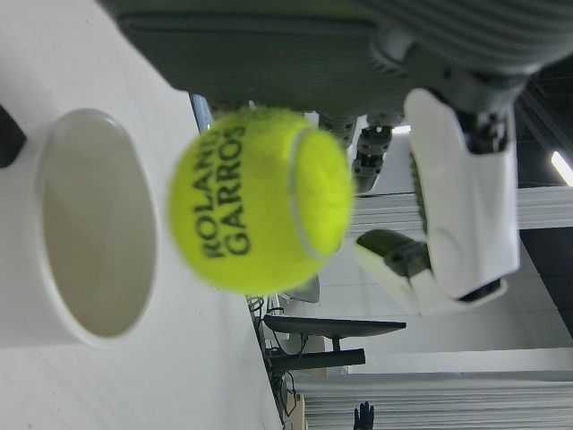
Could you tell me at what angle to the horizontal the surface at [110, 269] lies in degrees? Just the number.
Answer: 87
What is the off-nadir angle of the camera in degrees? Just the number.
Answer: 84
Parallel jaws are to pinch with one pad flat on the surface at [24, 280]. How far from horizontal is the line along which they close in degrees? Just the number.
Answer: 6
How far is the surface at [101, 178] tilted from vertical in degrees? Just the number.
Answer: 3
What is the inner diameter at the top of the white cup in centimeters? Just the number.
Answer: 8.4
